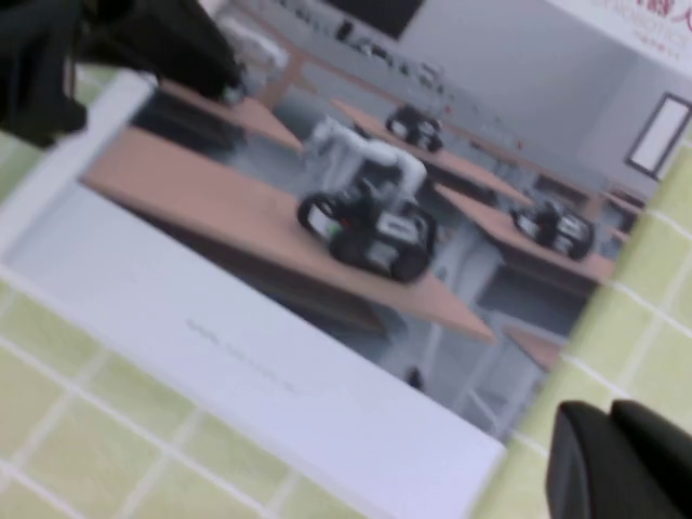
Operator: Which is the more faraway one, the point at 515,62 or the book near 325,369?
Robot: point at 515,62
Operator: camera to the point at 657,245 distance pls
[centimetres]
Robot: 30.9
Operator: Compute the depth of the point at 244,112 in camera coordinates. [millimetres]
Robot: 298
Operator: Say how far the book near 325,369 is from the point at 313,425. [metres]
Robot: 0.023
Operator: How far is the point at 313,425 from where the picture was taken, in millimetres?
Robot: 263
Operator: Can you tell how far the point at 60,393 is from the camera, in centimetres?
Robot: 26.4
